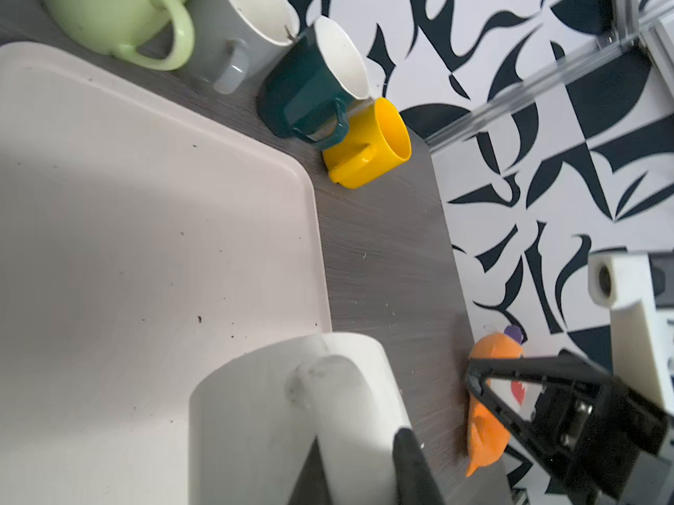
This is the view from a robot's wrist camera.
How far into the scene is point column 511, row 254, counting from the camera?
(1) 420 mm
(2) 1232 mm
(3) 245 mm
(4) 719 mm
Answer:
4
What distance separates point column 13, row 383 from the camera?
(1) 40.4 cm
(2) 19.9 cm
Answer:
2
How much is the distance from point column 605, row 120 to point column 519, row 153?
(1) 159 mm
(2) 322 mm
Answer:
1
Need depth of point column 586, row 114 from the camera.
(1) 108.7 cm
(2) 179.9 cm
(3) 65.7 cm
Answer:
3
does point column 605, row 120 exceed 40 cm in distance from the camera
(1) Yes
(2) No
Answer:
1
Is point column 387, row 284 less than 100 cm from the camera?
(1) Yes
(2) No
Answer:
1
